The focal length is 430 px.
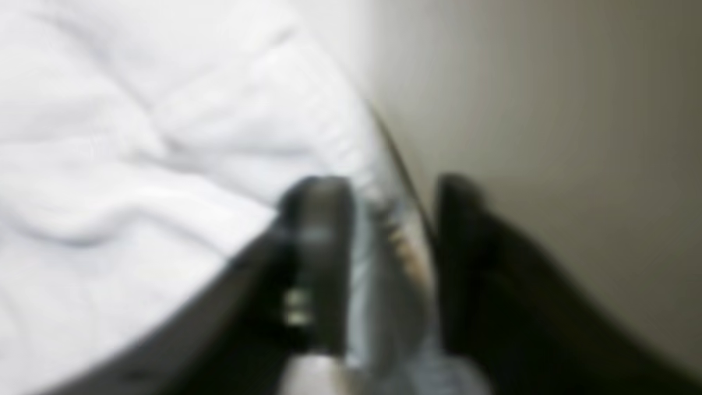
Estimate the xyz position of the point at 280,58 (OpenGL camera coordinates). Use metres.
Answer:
(-0.019, 0.039, -0.128)

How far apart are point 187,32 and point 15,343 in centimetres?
12.3

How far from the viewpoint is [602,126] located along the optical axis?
0.352ft

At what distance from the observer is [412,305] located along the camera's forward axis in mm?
112

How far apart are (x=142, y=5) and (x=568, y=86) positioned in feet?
0.421

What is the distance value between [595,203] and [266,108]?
0.094 meters

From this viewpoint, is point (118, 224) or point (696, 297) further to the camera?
point (118, 224)

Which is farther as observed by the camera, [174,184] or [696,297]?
[174,184]

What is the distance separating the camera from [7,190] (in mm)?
153

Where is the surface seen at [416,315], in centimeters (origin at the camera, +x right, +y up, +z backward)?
(1.8, -3.2, -11.1)

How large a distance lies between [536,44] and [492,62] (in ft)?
0.039

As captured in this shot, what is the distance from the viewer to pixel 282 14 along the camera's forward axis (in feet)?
0.432

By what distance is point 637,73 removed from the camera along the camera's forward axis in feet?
0.345

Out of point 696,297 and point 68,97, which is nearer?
point 696,297

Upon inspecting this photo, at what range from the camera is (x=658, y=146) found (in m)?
0.103

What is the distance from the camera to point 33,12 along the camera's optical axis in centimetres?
15.4

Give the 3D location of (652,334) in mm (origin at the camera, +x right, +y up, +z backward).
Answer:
(78, -35, -101)

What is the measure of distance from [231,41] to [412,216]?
7.4 cm

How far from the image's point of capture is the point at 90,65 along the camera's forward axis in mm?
146

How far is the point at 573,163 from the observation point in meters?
0.109
